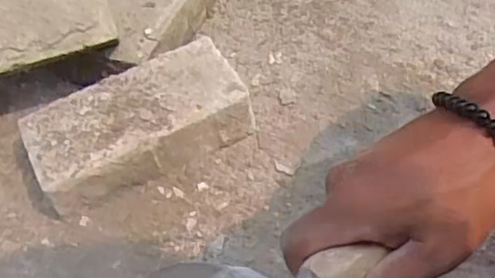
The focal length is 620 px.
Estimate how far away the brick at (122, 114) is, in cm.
62.3
